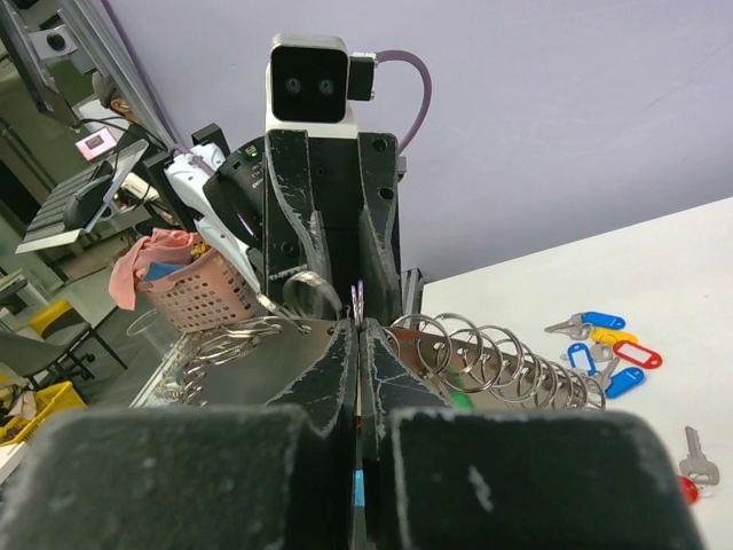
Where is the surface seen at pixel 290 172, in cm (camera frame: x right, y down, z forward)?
(-3.6, -5.0, 21.4)

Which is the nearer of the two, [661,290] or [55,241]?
[661,290]

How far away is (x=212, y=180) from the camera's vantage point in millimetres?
306

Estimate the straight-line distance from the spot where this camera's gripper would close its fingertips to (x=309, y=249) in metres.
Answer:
0.046

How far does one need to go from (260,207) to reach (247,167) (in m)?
0.029

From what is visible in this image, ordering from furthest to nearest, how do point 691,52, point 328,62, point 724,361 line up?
point 691,52 → point 724,361 → point 328,62

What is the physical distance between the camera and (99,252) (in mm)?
4791

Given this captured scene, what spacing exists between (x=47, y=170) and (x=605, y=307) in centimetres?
515.5

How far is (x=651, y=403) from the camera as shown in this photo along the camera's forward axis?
416 millimetres

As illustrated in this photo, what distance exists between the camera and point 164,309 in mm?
956

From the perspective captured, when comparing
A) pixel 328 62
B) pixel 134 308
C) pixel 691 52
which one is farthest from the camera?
pixel 134 308

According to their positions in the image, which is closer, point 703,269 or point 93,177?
point 703,269

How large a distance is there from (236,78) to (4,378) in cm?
329.7

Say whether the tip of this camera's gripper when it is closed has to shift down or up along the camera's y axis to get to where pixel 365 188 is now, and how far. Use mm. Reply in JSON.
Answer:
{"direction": "up", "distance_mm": 59}

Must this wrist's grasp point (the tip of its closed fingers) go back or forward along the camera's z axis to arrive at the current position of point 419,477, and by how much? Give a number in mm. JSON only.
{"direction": "back", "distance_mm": 117}

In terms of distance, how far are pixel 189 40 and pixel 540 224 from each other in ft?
2.016

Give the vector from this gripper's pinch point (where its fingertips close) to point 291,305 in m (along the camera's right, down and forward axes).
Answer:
(-0.034, -0.003, 0.062)

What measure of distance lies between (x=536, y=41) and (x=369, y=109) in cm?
24.5

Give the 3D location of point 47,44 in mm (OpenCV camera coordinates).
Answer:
(-469, -342, 652)

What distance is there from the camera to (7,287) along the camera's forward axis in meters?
3.496

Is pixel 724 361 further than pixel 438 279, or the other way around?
pixel 438 279

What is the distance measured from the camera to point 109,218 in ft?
2.611

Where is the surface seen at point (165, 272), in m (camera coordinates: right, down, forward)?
(-0.405, -0.009, 0.899)

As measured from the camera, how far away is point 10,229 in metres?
4.323

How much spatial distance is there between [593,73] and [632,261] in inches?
10.19

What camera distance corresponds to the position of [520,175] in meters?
0.691

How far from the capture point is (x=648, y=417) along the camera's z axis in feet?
1.334
